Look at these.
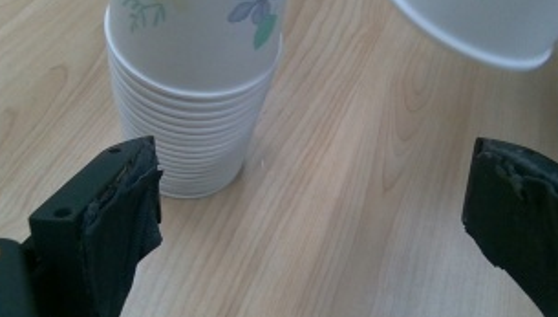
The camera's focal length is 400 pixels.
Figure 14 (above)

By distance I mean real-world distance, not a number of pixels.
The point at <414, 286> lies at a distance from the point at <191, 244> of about 5.2 inches.
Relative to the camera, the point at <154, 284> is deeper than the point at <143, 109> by 1.6 inches.
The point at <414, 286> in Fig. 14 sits 9.2 inches from the camera.
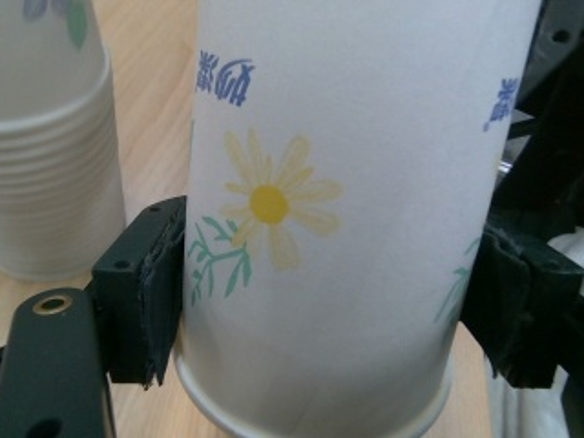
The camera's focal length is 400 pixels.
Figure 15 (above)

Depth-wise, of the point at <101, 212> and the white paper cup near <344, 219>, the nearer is the white paper cup near <344, 219>.
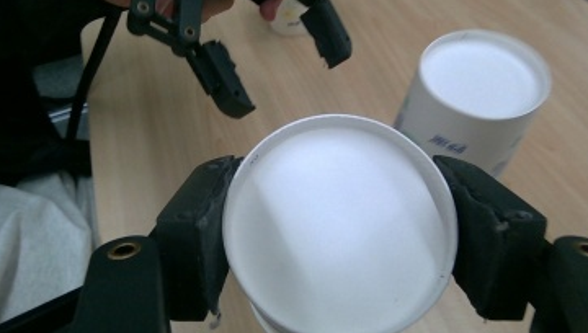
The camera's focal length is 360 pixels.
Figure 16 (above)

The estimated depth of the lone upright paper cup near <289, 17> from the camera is 15.7 inches.
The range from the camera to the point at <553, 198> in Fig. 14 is 2.6 inches.
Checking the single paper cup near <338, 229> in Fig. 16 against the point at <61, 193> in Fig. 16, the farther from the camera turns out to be the point at <61, 193> in Fig. 16.
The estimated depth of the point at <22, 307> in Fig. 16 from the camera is 10.2 inches.
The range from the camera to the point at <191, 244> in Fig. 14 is 8.5 inches.
